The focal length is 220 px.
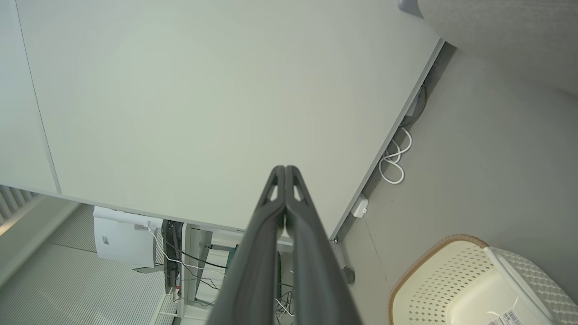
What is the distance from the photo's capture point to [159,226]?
3.408 feet

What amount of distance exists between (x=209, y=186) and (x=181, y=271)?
27.96 inches

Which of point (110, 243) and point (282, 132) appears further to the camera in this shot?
point (110, 243)

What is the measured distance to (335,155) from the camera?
80.4cm

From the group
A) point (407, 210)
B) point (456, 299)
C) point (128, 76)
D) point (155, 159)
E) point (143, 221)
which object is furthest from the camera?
point (143, 221)

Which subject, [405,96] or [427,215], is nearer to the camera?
[427,215]

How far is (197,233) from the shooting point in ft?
3.880

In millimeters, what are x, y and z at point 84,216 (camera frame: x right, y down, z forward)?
(-2257, 628, 2373)

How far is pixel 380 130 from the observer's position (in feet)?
2.483

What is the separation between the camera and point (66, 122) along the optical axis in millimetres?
698

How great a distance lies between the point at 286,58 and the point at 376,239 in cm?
70.8

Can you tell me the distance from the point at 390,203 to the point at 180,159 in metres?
0.776

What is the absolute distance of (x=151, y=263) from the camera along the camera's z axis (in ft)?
3.858

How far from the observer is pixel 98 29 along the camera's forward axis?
56.3 cm

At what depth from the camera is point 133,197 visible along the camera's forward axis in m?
0.877

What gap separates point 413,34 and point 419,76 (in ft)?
0.412

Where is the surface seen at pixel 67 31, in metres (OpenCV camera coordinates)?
(-0.595, -0.350, 0.559)

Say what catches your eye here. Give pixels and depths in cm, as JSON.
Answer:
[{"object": "basket", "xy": [452, 271], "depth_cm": 43.6}]
